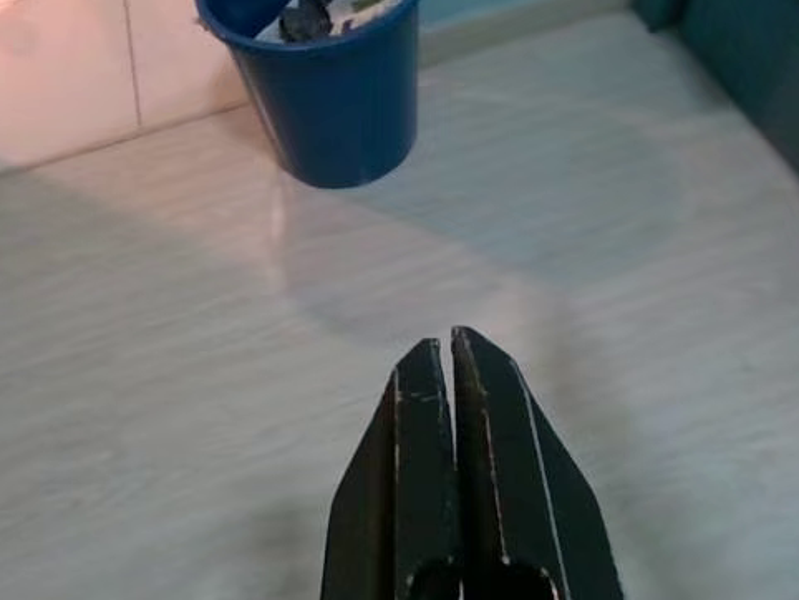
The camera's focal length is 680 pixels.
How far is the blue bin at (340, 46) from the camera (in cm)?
84.0
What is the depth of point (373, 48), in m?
0.786
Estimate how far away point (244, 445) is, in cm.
78.6
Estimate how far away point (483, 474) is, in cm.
7.4
